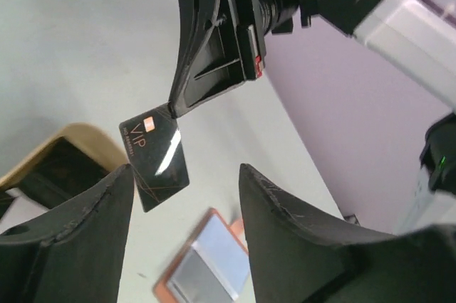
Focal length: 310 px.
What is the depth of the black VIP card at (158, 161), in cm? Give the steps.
Physical size ≈ 7.7 cm
Edges: (144, 113), (169, 197)
Size in the image = √((169 - 144)² + (197 - 113)²) = 88 px
Distance from the camera = focal length · physical size / size in the image = 310 · 7.7 / 88 = 27.1 cm
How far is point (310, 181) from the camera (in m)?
0.74
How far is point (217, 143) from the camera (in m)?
0.55
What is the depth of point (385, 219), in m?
0.78
